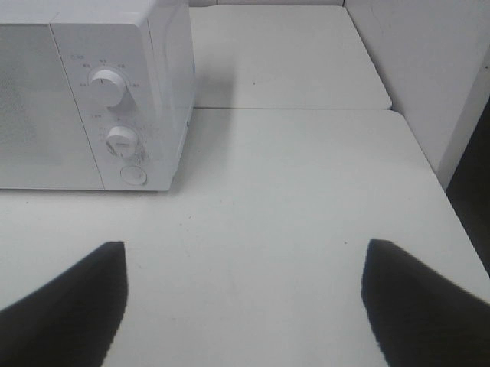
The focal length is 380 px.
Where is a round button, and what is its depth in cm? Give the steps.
Location: (133, 175)
Edge pixels: (121, 175), (146, 175)
Apparent size = 146 - 121 = 25 px
Actual size ≈ 3.4 cm
Distance = focal length * actual size / apparent size = 380 * 3.4 / 25 = 51.7 cm
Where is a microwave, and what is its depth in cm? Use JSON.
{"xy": [97, 74], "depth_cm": 41.7}
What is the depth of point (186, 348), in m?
0.394
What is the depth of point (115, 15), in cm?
40.5
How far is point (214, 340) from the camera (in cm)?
39.9
